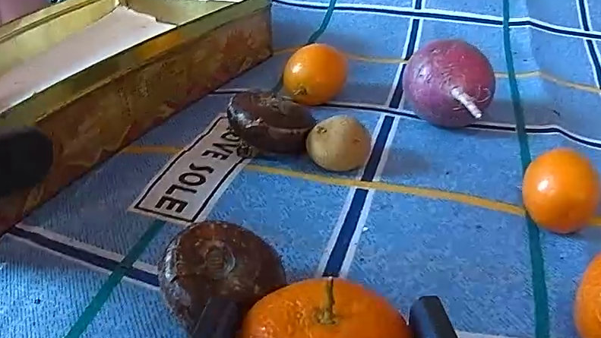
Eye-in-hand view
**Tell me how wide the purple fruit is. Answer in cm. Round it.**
5 cm.

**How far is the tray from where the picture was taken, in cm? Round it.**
22 cm.

